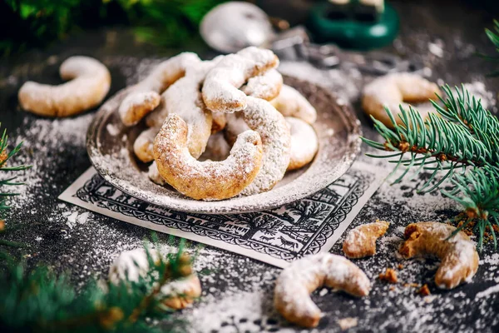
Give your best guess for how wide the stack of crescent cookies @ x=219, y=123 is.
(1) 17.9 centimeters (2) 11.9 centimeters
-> (2) 11.9 centimeters
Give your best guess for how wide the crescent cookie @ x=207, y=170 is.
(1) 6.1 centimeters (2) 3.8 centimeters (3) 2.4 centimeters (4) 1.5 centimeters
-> (1) 6.1 centimeters
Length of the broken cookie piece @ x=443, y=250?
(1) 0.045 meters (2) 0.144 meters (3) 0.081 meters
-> (1) 0.045 meters
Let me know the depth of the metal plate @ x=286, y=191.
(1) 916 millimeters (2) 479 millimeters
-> (2) 479 millimeters
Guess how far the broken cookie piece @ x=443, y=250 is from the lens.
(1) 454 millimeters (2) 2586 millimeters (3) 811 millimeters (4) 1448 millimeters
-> (1) 454 millimeters
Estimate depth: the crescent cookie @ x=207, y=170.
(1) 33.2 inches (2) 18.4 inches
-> (2) 18.4 inches
